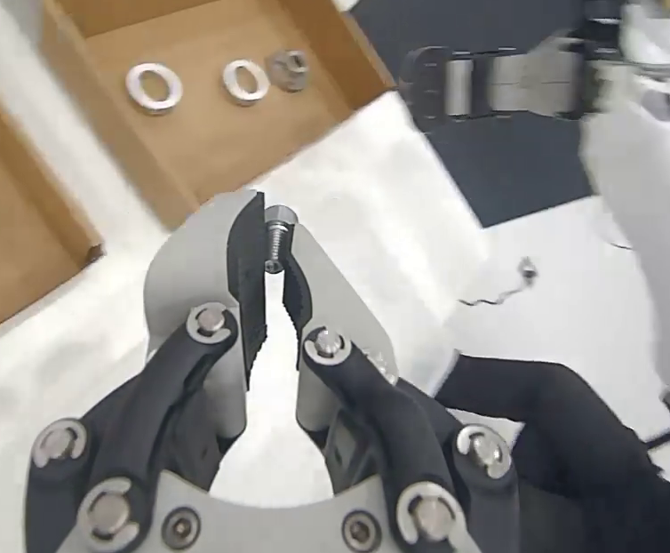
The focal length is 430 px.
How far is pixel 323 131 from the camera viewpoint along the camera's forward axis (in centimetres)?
51.4

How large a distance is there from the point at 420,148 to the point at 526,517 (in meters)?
0.837

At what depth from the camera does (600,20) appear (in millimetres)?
318

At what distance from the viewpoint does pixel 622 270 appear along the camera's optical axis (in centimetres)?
285.8

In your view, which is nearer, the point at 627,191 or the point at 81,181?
the point at 81,181

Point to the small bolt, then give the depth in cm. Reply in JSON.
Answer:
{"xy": [275, 236], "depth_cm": 12.5}

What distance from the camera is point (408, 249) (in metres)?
0.571

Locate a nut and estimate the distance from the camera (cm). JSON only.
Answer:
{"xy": [290, 69], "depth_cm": 47.7}

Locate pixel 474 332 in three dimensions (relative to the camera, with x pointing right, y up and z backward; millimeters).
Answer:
(541, -218, -1787)

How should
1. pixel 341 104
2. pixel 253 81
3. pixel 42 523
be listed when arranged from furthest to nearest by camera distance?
pixel 341 104
pixel 253 81
pixel 42 523

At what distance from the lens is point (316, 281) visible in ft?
0.353

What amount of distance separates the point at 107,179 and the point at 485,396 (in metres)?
1.122

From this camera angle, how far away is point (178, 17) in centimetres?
42.2

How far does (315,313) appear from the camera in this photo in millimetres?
99

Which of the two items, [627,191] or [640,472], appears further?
[640,472]

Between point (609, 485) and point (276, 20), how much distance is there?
47.51 inches

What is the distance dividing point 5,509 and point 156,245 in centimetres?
22.3

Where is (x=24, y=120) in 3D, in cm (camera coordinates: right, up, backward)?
(-26.3, 13.1, -31.2)

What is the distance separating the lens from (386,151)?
1.913 ft
